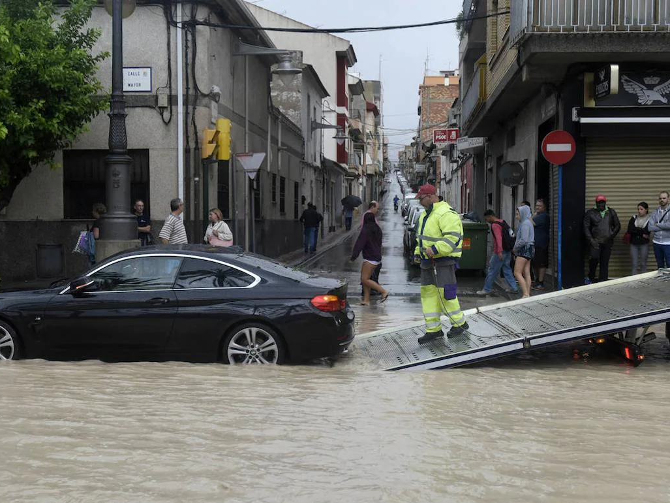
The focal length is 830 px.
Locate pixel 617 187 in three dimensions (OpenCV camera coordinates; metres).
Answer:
(5.26, -1.19, 15.68)

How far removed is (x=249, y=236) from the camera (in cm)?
2118

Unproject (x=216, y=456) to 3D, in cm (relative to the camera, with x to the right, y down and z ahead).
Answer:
(-74, 129, 522)

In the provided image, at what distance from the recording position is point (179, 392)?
7.05 meters

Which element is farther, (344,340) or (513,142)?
(513,142)

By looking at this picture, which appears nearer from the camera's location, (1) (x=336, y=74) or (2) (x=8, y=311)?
(2) (x=8, y=311)

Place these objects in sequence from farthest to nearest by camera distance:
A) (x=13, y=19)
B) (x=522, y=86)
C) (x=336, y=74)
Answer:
(x=336, y=74) → (x=522, y=86) → (x=13, y=19)

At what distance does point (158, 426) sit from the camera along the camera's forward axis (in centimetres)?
593

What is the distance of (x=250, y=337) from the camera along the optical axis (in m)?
8.20

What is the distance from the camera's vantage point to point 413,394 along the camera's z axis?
7.16 meters

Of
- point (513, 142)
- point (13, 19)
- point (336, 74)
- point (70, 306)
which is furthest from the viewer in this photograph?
point (336, 74)

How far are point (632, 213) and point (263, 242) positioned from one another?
34.0ft

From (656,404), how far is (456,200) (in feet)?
152

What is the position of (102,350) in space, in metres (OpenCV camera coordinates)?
(-2.33, 0.99, 8.31)

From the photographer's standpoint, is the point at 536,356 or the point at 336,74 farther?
the point at 336,74

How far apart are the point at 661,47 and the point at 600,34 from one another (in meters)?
1.05

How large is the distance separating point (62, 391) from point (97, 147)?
1054 cm

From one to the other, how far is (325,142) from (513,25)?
31171mm

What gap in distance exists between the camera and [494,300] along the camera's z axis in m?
15.2

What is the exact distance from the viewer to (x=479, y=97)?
23063 millimetres

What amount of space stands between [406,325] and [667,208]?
6714 mm

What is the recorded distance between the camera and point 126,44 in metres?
16.7

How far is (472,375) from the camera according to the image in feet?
26.1
